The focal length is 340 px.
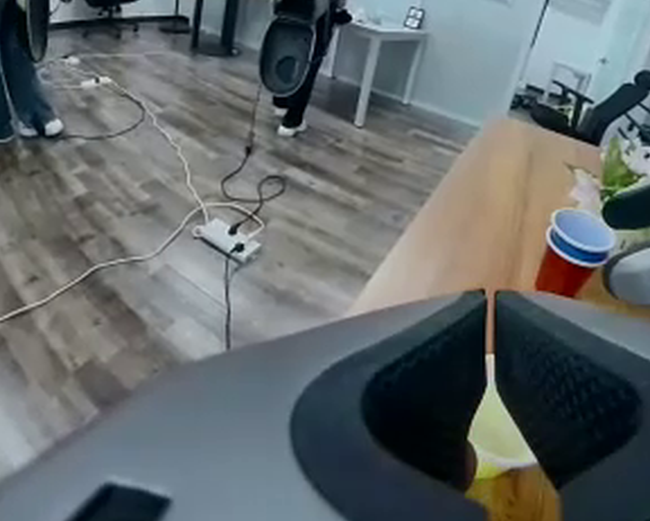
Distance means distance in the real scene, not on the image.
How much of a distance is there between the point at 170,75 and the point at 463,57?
2.625 meters

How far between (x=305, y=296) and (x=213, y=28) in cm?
410.6

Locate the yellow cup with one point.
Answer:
[504, 443]

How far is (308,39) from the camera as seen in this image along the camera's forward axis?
1885mm

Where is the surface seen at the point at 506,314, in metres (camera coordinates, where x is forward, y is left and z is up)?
(0.097, -0.052, -0.019)

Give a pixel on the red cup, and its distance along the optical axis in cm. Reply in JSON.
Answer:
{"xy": [558, 276], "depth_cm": 31.7}

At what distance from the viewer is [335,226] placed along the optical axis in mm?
1638

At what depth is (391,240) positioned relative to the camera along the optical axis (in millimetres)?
1591

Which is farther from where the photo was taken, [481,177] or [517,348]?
[481,177]

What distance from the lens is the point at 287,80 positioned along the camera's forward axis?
6.529ft

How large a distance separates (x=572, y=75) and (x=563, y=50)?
1.048ft

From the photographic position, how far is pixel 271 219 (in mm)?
1643

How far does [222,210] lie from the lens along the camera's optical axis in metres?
1.660

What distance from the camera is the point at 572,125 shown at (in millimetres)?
1862

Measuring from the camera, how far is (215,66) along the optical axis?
10.217 feet

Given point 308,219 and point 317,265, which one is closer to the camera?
point 317,265

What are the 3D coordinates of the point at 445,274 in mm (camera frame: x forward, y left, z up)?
(386, -132, -20)

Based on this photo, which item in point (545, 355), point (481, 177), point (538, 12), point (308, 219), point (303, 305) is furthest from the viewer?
point (538, 12)

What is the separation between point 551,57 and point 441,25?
146.3 centimetres
